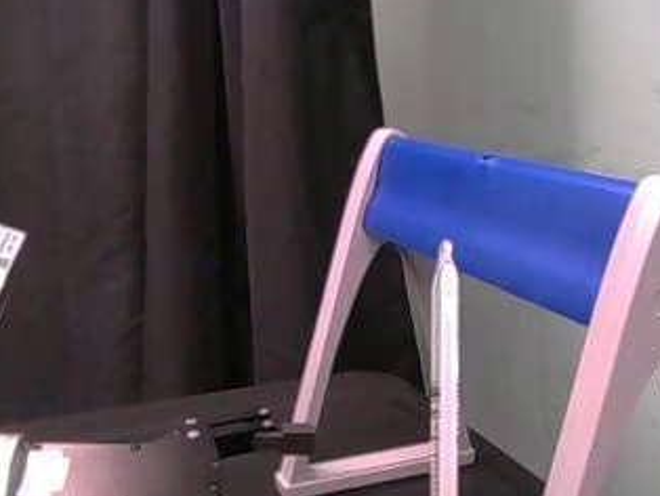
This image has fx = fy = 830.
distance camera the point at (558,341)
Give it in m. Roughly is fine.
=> 1.04 m or so.
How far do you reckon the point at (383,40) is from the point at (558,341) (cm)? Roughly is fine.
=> Just about 64 cm.
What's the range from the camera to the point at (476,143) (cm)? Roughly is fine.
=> I'd estimate 118 cm.
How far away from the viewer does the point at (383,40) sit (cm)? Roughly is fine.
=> Approximately 141 cm.
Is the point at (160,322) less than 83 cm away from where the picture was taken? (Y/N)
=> N
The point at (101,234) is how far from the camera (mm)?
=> I'd estimate 1181 mm.
